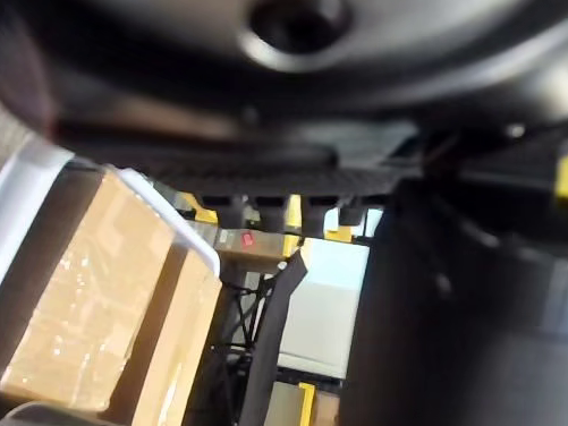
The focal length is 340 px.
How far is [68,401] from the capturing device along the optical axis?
34.6 centimetres

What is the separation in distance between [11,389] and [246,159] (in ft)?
1.155

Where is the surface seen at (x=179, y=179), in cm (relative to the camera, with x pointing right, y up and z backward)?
(-2.2, 0.7, -7.6)

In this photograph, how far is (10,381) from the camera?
0.286 m

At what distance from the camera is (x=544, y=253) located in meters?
0.038

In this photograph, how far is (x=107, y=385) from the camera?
39.6 centimetres

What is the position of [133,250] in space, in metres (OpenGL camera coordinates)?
(-0.190, -0.050, -0.440)

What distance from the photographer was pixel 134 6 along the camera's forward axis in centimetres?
4.6

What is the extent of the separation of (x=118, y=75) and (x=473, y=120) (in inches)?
2.06

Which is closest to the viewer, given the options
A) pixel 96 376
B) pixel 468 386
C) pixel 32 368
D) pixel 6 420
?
pixel 468 386

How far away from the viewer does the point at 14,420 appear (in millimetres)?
254

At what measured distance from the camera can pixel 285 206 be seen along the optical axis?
4.37 inches

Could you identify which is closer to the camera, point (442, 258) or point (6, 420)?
point (442, 258)

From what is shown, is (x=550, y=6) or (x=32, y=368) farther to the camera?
(x=32, y=368)

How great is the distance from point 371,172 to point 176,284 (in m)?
0.502

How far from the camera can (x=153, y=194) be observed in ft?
1.593

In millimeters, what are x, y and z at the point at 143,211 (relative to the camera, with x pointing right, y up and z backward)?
(-182, 0, -458)

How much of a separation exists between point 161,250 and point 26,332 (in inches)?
8.06

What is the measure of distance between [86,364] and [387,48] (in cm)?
44.2

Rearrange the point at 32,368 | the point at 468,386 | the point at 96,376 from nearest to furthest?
the point at 468,386 → the point at 32,368 → the point at 96,376

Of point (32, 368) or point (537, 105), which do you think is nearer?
point (537, 105)

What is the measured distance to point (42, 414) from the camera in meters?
0.276

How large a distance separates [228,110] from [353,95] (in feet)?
0.063
